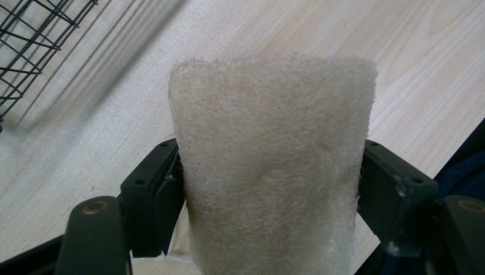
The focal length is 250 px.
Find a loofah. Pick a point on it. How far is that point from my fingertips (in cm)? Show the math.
Where the fingertips would meet: at (263, 154), depth ≈ 11.4 cm
Loofah: at (270, 116), depth ≈ 6.3 cm
Forward = object depth - fingertip depth = 6.3 - 11.4 = -5.1 cm
Right of the fingertips ≈ -0.2 cm
Down from the fingertips ≈ -1.3 cm
Distance = √(forward² + right² + down²) = √((-5.1)² + (-0.2)² + (-1.3)²) = 5.3 cm
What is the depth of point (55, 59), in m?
0.12
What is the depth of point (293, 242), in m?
0.08
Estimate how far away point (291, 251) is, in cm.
7.8
